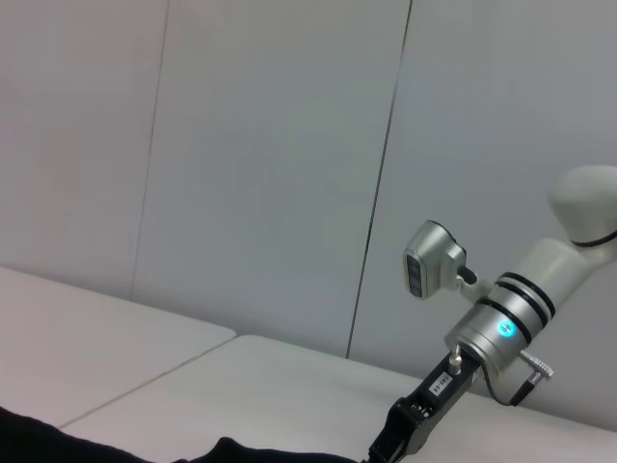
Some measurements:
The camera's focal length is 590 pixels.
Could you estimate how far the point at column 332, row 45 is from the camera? It's 33.9 inches away.
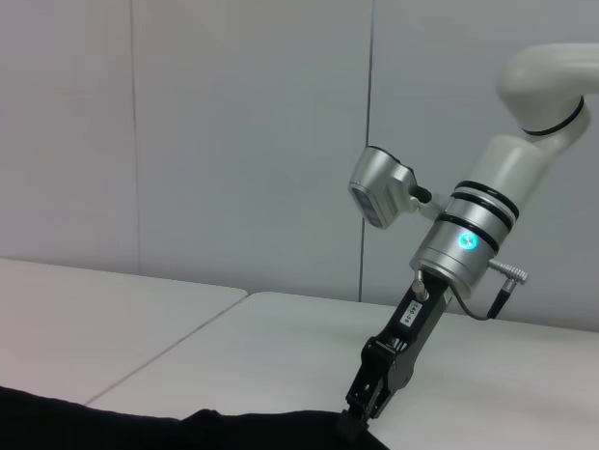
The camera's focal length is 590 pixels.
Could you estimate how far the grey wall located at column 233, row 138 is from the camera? It's 35.5 inches away.
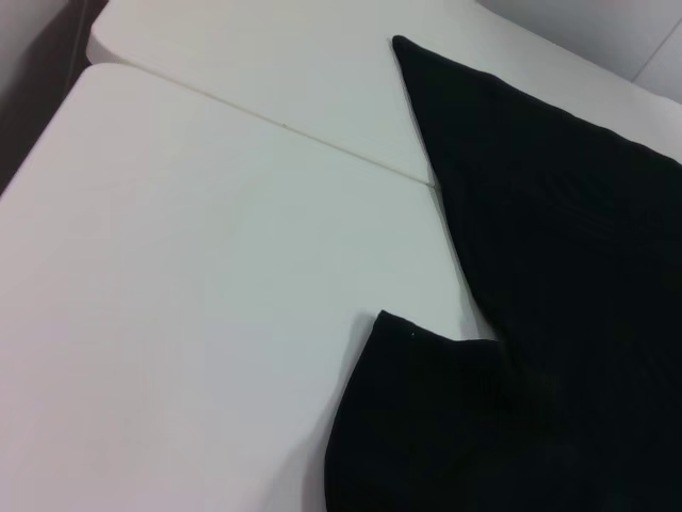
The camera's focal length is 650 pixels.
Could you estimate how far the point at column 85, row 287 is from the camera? It's 10.9 inches away.
